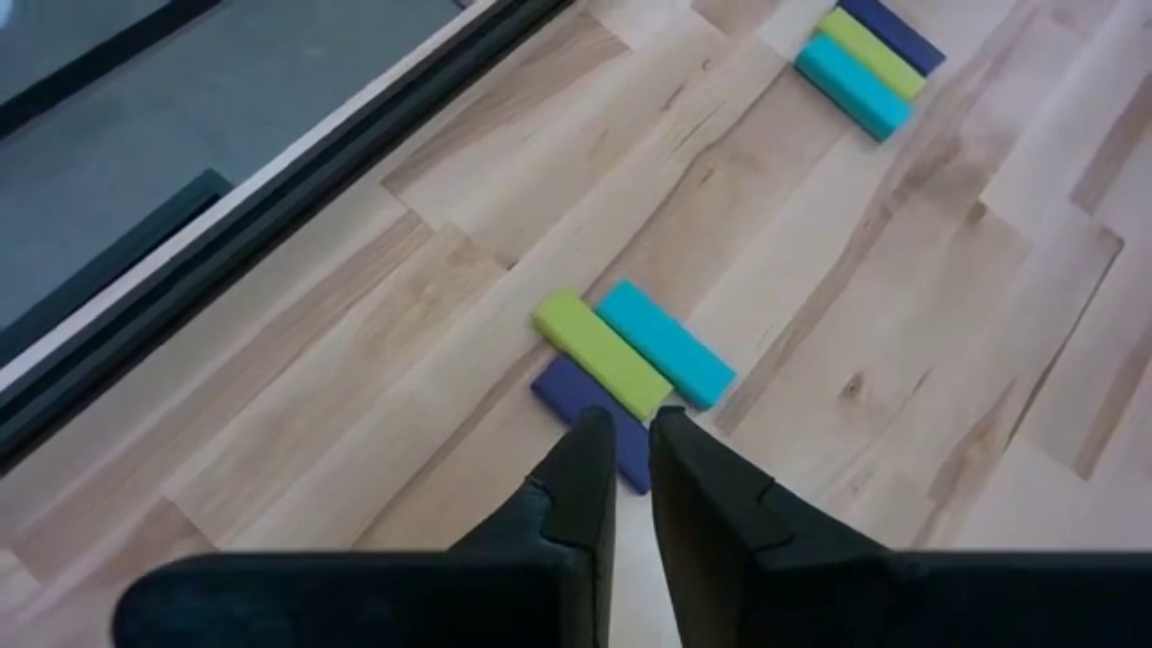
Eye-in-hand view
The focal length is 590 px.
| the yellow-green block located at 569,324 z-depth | 29.3 cm |
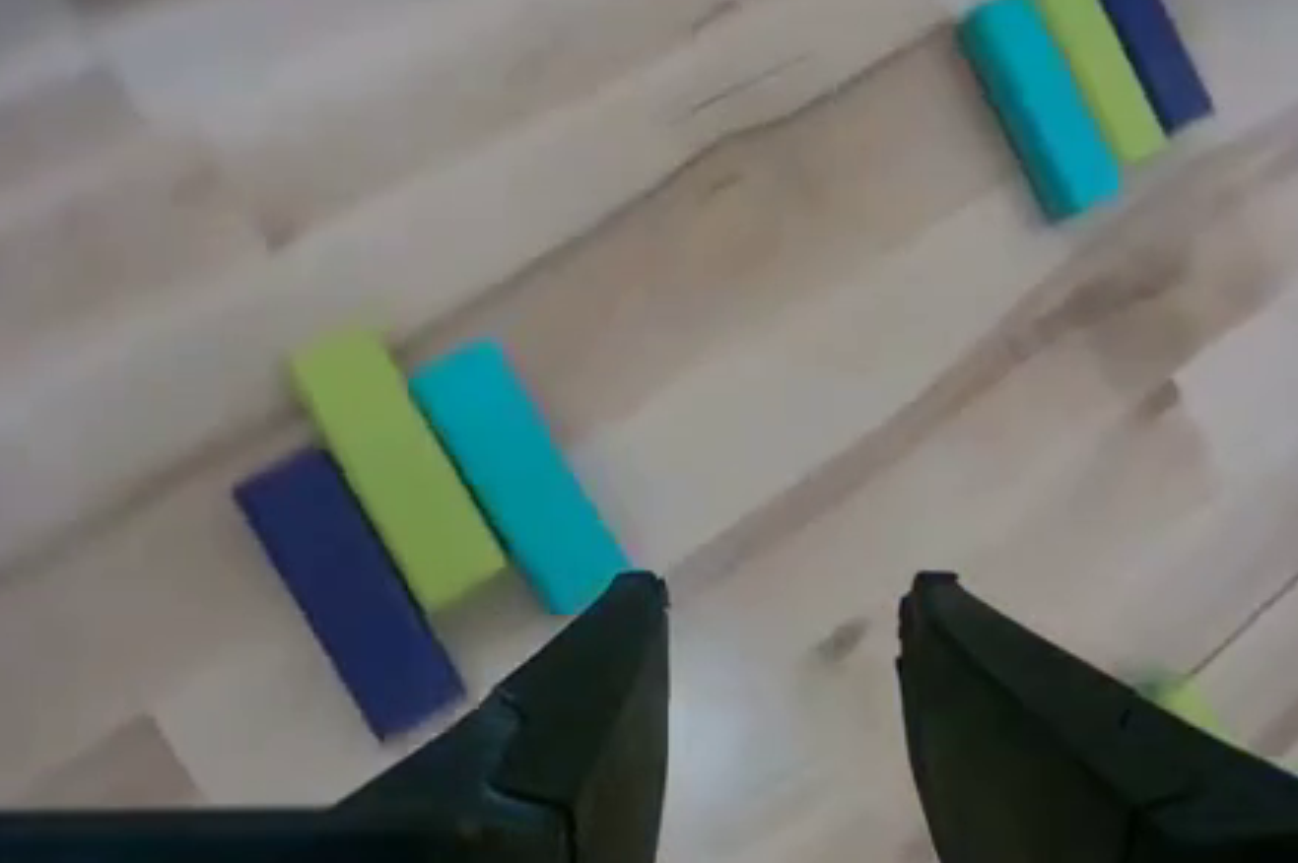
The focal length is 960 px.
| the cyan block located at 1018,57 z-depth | 31.5 cm |
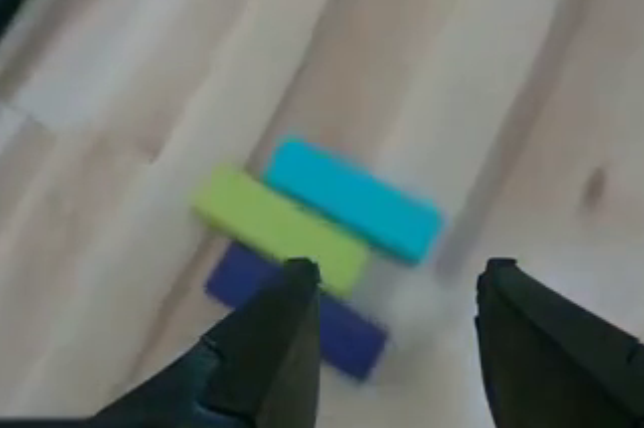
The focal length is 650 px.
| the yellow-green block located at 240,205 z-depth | 27.5 cm |
